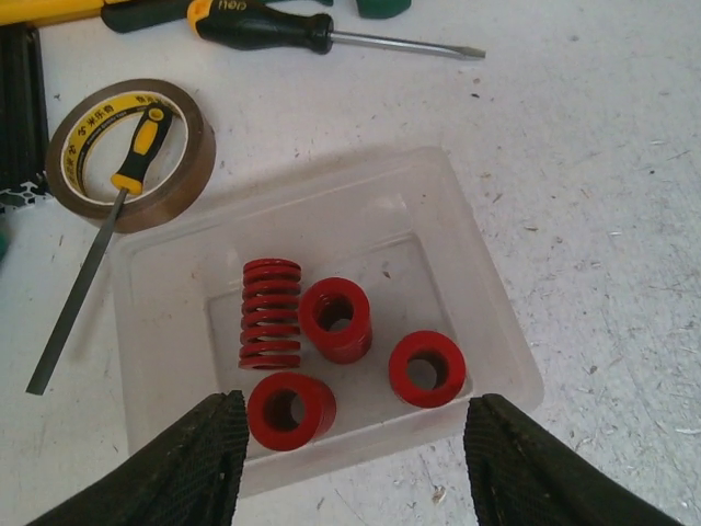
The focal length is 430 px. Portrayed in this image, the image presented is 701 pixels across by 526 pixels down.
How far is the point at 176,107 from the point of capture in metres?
0.258

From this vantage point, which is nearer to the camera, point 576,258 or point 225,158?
point 576,258

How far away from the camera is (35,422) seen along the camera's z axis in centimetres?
22.4

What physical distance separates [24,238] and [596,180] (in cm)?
34.2

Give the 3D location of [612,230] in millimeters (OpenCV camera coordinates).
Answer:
(138, -20, 228)

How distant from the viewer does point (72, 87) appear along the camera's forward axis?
29.6 cm

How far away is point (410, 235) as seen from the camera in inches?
9.35

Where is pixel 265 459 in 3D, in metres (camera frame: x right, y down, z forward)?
(-0.045, 0.093, 0.208)

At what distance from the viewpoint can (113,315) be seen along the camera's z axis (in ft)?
0.783

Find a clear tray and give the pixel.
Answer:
[482,274]

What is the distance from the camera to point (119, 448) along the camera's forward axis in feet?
0.706

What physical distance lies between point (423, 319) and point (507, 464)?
15.3 cm

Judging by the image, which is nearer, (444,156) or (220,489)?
(220,489)

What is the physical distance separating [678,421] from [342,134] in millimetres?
231

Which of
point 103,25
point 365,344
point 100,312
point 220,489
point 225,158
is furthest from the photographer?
point 103,25

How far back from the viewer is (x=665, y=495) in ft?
0.615

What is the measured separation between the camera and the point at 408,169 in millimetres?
251

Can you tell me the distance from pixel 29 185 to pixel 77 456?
6.39 inches
